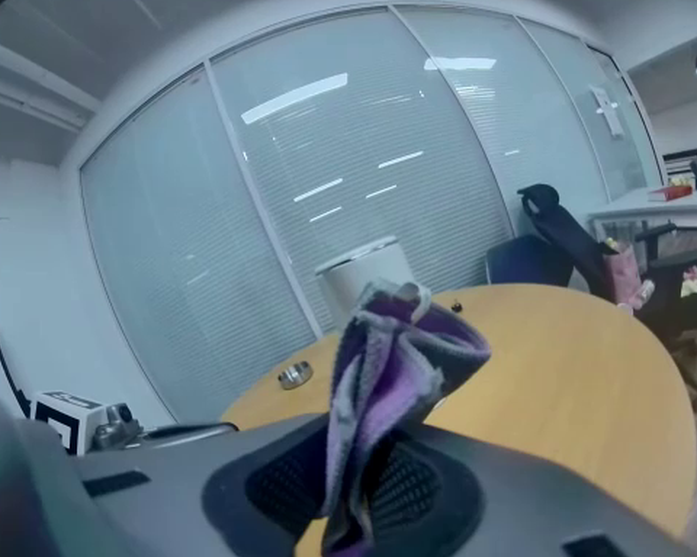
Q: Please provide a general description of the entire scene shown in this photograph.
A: A dark gripper holds a crumpled purple and grey cloth above a light wooden table with a rounded edge. A white container and a small silver object stand on the table, and glass panels with blinds behind them form a partition. Dark chairs and a white desk are visible on the right.
Q: Is the purple-grey cloth seen at (386, 369) or the surface at (198, 141) the nearer one? Reply in plain English.
A: The closer one is the purple-grey cloth seen at (386, 369).
Q: Please give distance of the surface at (474, 174) from the purple-grey cloth seen at (386, 369). Reply in plain English.
A: About 1189 millimeters, straight-line.
Q: How long would a straight line from the surface at (167, 348) to the surface at (204, 183) be? Reply in plain English.
A: Close to 871 millimeters.
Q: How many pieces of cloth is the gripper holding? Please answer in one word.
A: One
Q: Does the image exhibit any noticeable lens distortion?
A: Yes, the image shows strong wide-angle distortion that makes straight lines appear curved.
